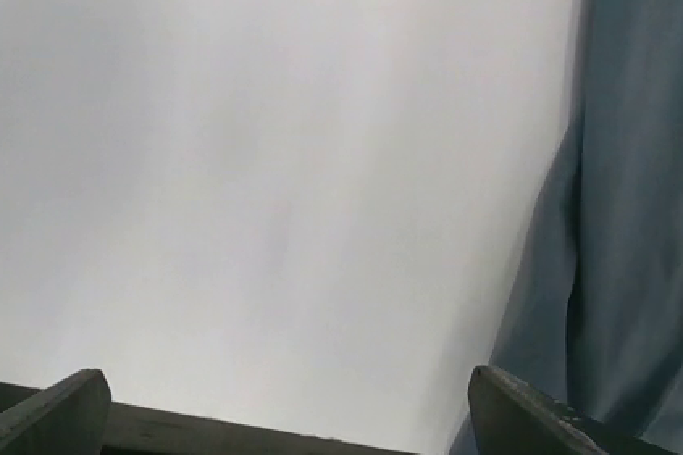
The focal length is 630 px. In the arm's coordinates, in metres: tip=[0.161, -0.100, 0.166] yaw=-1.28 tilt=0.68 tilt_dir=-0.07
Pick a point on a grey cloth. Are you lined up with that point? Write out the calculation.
Grey cloth: pixel (666, 218)
Where the gripper would land if lowered vertically: (191, 260)
Gap right in the picture ~ 0.256 m
Gap up in the picture ~ 0.012 m
Picture right, in the arm's axes = (cos(yaw), sin(yaw)) = (cos(-1.28), sin(-1.28)) = (0.287, -0.958)
Picture up, in the arm's axes = (-sin(yaw), cos(yaw)) = (0.958, 0.287)
Move = gap right * picture right + gap up * picture up = 0.256 * (0.287, -0.958) + 0.012 * (0.958, 0.287) = (0.085, -0.242) m
Target = tip + move = (0.161, -0.100) + (0.085, -0.242) = (0.246, -0.342) m
Distance to move = sqrt(0.085**2 + (-0.242)**2) = 0.256 m
Lined up (within 0.02 m)? 0.256 >= 0.02, so no
